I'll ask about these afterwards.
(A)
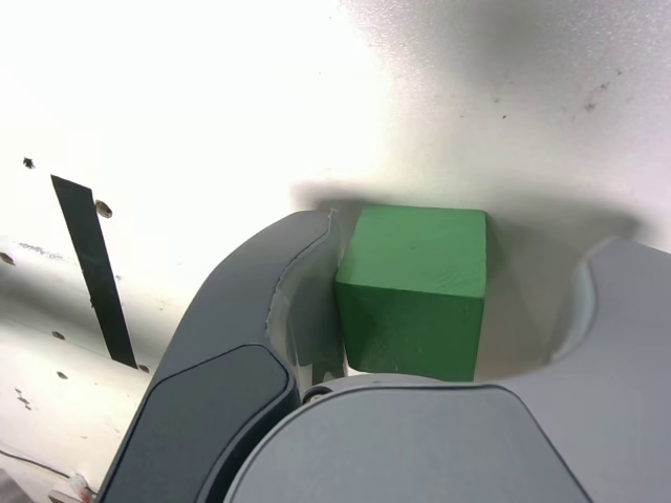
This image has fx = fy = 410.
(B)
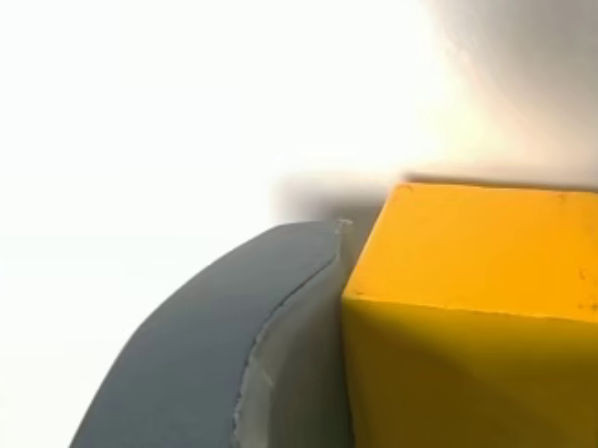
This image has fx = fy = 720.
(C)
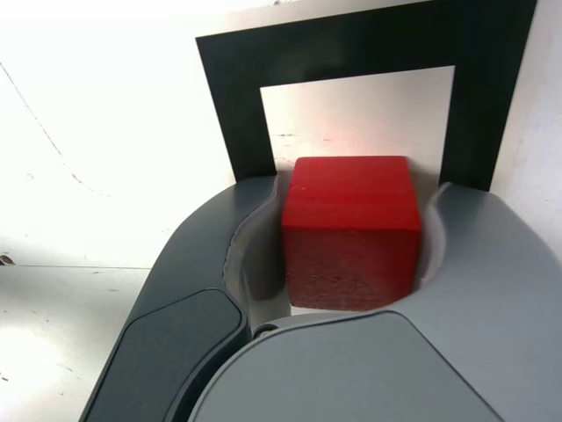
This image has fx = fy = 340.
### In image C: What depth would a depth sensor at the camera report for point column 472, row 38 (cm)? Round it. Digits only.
10

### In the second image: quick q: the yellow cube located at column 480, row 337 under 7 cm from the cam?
nope

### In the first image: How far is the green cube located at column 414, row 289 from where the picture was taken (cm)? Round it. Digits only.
10

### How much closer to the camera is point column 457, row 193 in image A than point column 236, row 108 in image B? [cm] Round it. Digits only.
2

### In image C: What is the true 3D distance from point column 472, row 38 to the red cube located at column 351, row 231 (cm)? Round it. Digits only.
7

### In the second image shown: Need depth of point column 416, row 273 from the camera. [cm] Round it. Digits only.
11

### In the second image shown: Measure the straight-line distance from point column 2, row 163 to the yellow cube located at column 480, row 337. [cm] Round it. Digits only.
13

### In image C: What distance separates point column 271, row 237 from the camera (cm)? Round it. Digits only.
11

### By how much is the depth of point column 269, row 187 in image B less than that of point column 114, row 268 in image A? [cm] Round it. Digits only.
5

